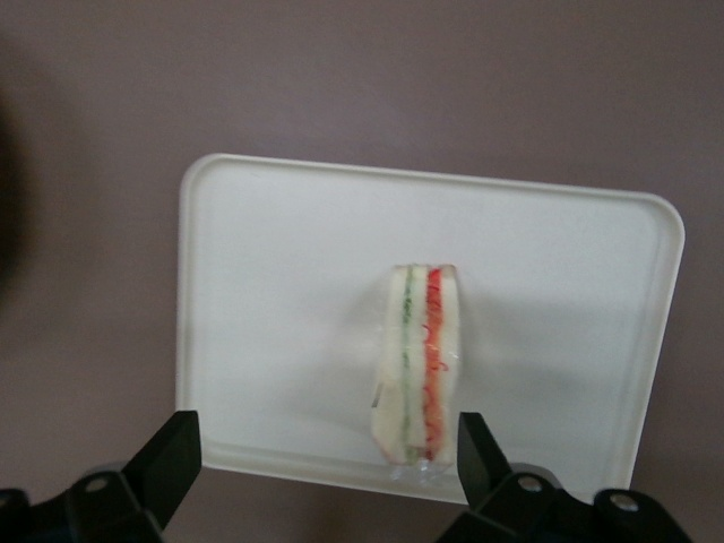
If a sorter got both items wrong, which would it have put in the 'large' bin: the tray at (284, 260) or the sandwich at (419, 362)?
the sandwich
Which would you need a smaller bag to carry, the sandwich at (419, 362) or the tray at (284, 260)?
the sandwich
